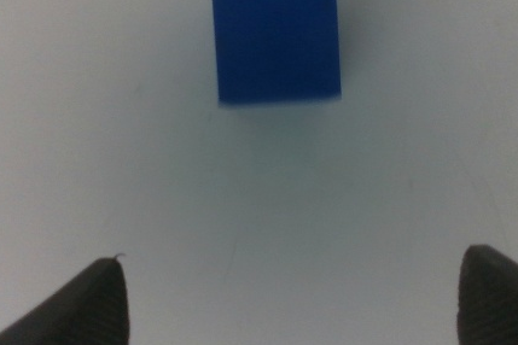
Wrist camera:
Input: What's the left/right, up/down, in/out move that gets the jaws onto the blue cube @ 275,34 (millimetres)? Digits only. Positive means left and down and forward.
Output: +4, -34, +119
